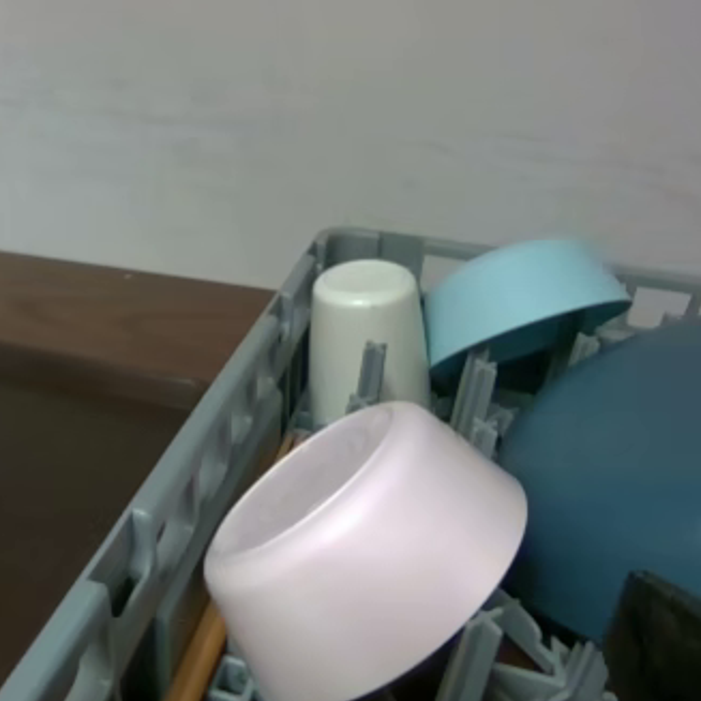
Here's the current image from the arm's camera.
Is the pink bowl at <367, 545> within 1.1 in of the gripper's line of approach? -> no
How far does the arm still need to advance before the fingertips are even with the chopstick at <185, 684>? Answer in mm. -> 104 mm along the approach axis.
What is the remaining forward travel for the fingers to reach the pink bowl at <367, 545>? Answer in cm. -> About 9.3 cm.
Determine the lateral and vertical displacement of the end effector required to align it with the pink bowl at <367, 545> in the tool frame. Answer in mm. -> Move 33 mm to the right and 57 mm down.
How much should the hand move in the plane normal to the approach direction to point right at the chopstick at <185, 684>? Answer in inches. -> To line the gripper up with the chopstick at <185, 684> in its own frame, it should move 1.0 in to the left and 4.9 in down.
